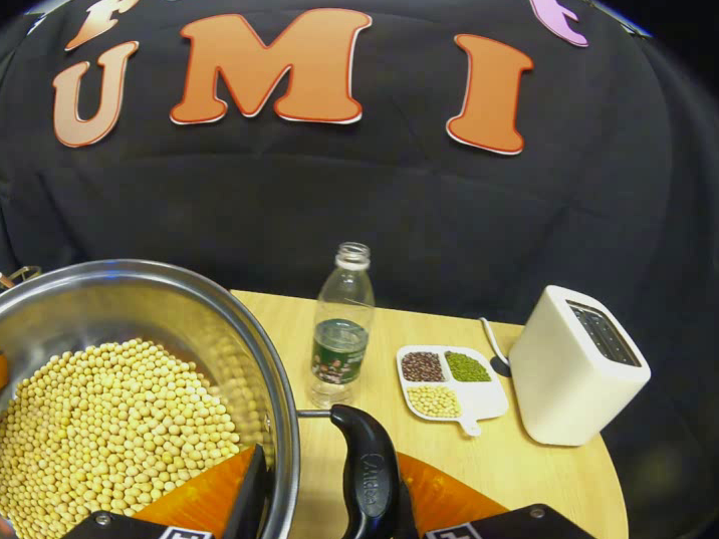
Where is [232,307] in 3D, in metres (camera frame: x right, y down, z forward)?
(-0.062, 0.020, 0.147)

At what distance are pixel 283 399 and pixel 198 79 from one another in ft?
1.779

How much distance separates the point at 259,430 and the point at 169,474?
0.192 feet

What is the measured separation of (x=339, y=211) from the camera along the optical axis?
1.727 feet

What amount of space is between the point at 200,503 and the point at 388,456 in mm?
67

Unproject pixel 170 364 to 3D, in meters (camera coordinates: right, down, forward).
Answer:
(-0.121, 0.067, 0.172)

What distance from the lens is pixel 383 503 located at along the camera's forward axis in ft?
0.257

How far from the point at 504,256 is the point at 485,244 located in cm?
5.1

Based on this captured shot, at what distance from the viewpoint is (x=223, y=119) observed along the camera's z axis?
435 mm

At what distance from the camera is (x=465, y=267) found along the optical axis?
0.579 meters

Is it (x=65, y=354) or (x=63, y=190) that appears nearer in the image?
(x=65, y=354)

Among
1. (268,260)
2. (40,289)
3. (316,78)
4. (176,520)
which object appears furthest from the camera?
(268,260)

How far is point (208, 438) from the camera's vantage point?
0.134 metres

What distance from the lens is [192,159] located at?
46.4 cm

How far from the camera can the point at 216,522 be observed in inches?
2.14

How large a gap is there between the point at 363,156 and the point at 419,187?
106 millimetres

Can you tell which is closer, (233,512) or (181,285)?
(233,512)

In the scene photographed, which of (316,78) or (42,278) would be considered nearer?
(42,278)

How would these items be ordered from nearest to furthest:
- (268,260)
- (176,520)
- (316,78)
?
(176,520), (316,78), (268,260)

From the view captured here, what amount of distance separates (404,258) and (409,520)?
518 millimetres

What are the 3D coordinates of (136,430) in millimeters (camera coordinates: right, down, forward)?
(-119, 95, 122)

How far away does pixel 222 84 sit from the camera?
40.1 cm

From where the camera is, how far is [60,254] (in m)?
0.506
